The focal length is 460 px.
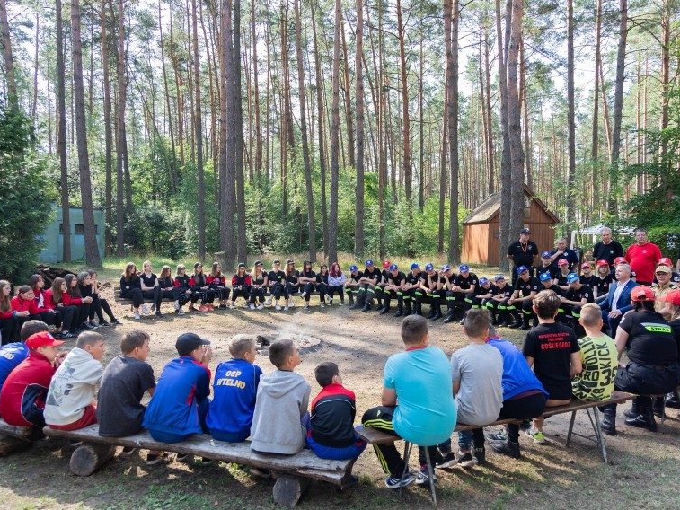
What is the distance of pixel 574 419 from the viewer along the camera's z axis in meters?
4.73

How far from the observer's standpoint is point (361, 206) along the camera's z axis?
18.1 metres

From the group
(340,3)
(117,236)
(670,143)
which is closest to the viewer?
(670,143)

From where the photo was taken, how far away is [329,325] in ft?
36.3

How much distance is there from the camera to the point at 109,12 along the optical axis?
25507 millimetres

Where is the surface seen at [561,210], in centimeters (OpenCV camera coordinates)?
(1526, -306, 3174)

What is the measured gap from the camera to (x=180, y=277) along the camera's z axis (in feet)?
39.6

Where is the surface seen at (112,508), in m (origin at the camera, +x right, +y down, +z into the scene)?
(-1.69, 1.88, 3.44)

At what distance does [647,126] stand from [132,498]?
40.3 meters

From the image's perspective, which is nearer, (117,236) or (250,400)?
(250,400)

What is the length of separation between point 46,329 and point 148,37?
28.8 m

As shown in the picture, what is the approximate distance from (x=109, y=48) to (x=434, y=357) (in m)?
25.7

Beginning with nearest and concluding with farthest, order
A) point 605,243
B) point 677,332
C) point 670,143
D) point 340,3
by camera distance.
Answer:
point 677,332
point 605,243
point 670,143
point 340,3

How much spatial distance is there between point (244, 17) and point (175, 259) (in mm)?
14130

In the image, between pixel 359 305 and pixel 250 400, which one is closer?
pixel 250 400

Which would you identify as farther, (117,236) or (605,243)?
(117,236)

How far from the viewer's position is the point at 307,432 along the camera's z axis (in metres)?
3.69

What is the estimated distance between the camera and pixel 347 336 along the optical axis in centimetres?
990

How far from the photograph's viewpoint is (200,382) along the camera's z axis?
393 cm

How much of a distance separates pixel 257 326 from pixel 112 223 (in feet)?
70.3

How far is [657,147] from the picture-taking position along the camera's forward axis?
11.1 meters

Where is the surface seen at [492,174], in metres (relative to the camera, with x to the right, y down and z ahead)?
(10.50, -5.52, 31.72)

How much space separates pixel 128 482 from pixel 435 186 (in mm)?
55519
